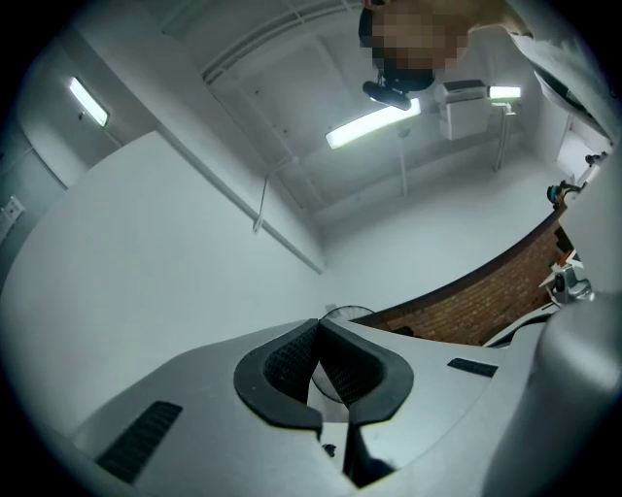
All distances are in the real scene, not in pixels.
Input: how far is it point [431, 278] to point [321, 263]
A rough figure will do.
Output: roughly 149 cm
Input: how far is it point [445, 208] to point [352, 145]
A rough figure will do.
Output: roughly 168 cm
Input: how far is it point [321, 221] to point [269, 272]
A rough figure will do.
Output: roughly 168 cm
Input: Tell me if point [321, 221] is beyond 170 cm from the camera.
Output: yes
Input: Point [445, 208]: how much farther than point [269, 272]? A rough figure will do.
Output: 56 cm, approximately.
